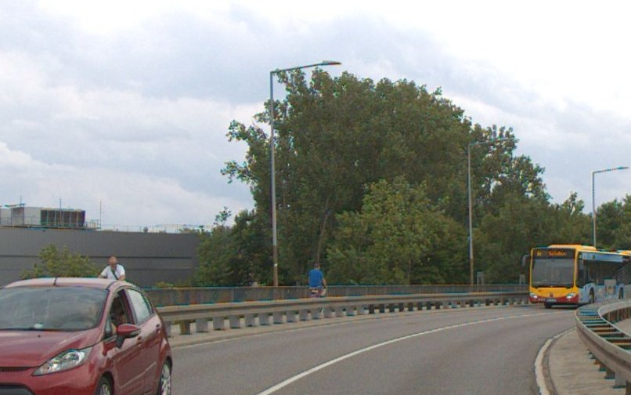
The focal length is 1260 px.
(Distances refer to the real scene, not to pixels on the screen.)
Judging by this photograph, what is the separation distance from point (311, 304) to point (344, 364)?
58.9ft

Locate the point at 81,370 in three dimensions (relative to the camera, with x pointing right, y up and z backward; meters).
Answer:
(-2.18, -1.55, -11.92)

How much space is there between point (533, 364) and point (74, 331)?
10.5 metres

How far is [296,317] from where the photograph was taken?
125 feet

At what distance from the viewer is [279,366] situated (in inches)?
809

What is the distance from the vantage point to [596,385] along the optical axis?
52.6ft

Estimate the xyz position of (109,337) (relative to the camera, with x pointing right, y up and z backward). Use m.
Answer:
(-2.00, -1.30, -12.40)

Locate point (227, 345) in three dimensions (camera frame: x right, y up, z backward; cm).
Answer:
(-182, -292, -2629)

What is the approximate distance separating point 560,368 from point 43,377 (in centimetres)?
979

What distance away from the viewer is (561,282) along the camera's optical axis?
206 feet

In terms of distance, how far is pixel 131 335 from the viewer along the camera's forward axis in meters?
12.6

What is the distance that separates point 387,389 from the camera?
1651 centimetres

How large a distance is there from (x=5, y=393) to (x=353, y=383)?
6.50 m

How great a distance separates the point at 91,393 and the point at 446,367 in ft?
30.1

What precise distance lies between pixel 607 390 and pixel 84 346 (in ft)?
21.9

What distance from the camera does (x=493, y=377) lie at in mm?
18691

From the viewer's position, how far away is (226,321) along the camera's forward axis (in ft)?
104

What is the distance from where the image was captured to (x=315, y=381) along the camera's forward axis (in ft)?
57.5
